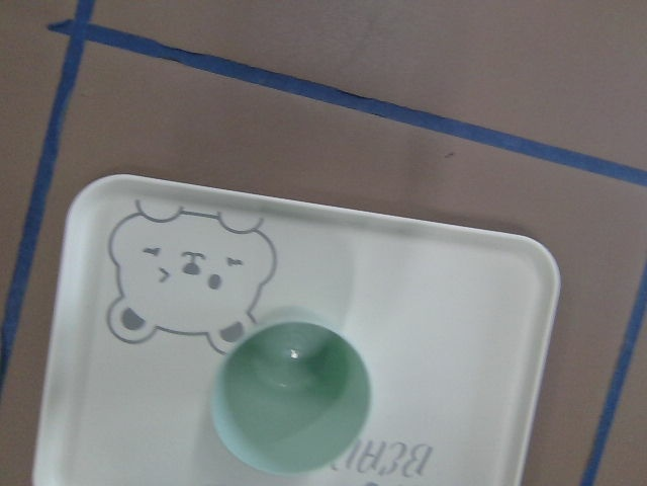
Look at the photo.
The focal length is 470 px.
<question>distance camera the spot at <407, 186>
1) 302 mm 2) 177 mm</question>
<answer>1</answer>
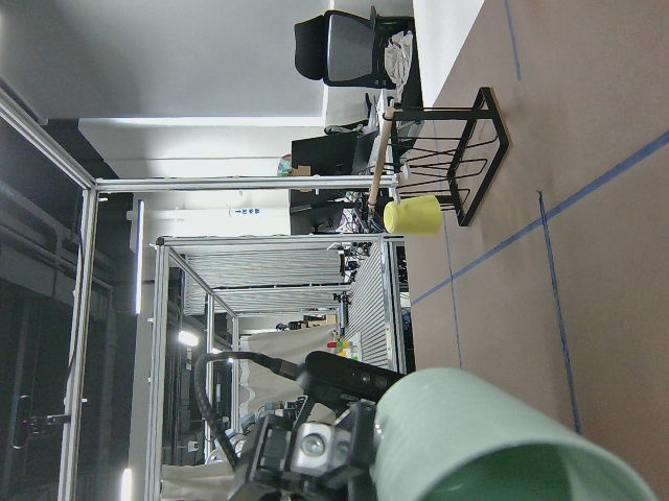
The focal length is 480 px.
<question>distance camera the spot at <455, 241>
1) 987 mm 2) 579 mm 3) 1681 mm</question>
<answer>1</answer>
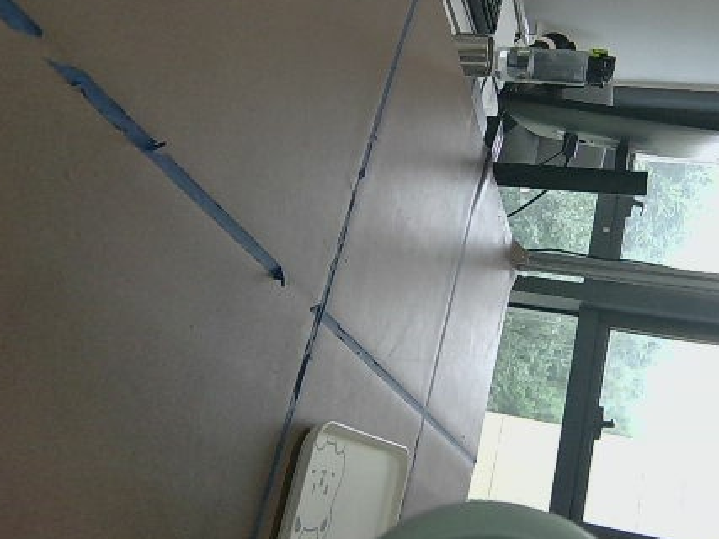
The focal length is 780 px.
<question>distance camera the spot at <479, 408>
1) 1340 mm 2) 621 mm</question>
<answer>1</answer>
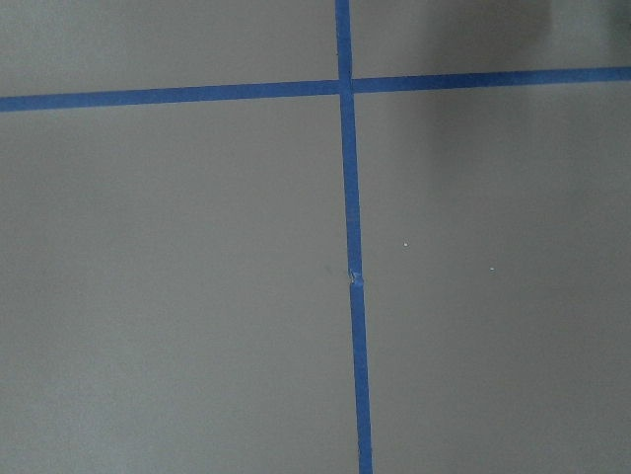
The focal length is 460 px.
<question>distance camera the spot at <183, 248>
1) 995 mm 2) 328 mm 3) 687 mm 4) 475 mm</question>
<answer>2</answer>
